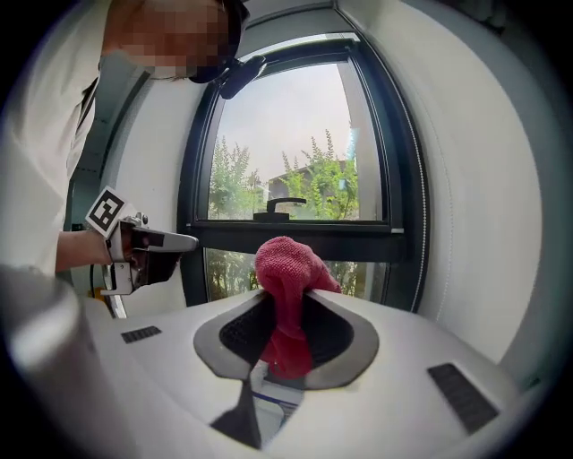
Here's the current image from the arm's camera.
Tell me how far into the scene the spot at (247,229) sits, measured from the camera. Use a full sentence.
The depth of the spot at (247,229) is 392 mm.
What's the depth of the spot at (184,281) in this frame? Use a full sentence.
The distance from the camera to the spot at (184,281) is 455 mm.
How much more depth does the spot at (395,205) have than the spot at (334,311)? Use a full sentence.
The extra depth of the spot at (395,205) over the spot at (334,311) is 211 mm.
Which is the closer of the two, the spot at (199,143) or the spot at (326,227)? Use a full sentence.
From the camera's viewpoint, the closer of the spot at (199,143) and the spot at (326,227) is the spot at (326,227).
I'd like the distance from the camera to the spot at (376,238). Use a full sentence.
The z-distance from the camera to the spot at (376,238) is 294 mm.
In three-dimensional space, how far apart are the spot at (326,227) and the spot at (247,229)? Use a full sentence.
The spot at (326,227) and the spot at (247,229) sit about 226 mm from each other.
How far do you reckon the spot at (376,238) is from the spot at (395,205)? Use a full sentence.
The distance from the spot at (376,238) to the spot at (395,205) is 91 mm.
